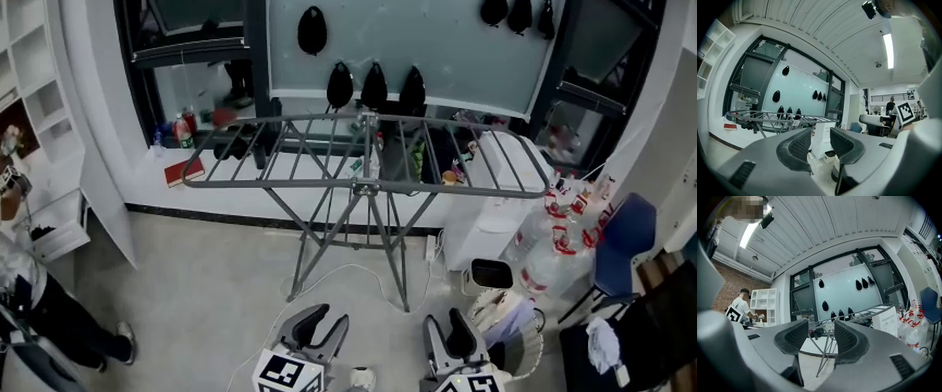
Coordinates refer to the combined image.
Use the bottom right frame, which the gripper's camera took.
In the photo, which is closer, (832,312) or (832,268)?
(832,312)

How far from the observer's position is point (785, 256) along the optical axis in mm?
1707

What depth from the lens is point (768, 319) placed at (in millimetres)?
1301

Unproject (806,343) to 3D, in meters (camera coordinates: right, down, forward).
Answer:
(-0.305, 1.149, 1.045)

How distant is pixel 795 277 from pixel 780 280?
0.609 m

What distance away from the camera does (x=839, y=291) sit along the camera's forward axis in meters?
1.433

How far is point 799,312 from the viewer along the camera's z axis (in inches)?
65.34

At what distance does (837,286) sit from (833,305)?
1.688 ft

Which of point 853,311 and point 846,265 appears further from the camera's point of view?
point 846,265

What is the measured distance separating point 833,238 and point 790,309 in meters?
2.672

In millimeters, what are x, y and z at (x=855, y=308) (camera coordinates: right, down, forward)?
(816, 380, 1191)

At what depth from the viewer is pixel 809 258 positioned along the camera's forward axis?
1.681 m

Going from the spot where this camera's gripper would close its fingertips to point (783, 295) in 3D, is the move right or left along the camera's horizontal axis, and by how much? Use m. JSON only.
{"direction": "left", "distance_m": 1.211}

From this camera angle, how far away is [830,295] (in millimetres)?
1496

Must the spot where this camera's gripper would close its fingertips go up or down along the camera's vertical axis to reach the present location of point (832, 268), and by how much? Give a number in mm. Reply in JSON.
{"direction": "up", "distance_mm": 771}

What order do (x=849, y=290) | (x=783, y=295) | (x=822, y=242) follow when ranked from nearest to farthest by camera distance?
(x=849, y=290) < (x=822, y=242) < (x=783, y=295)

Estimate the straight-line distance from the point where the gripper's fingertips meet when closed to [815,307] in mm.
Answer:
1441

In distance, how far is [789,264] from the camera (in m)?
1.925

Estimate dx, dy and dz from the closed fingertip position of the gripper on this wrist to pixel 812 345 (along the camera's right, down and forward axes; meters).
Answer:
(-0.144, 1.029, 0.825)

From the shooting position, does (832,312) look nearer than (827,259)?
Yes

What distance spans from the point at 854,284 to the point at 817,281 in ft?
3.461

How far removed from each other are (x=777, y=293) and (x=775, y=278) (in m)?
1.214

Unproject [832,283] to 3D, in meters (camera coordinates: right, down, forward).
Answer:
(0.332, -0.231, 1.565)

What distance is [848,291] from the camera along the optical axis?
4.421 ft

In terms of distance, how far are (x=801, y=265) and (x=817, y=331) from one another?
2.100m

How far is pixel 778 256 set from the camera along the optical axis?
1612 millimetres

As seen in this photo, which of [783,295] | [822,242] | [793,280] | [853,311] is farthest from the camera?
[793,280]
